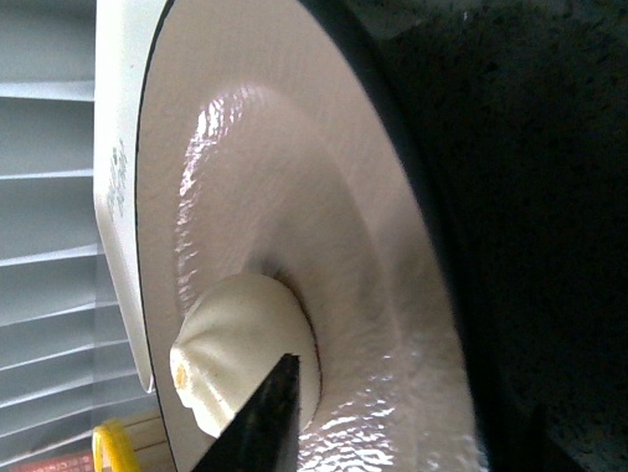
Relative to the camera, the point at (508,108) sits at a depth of 114 millimetres.
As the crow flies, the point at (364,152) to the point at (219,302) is 83 millimetres.
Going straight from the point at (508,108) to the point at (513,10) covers 21 millimetres.
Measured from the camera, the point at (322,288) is 144 millimetres away.
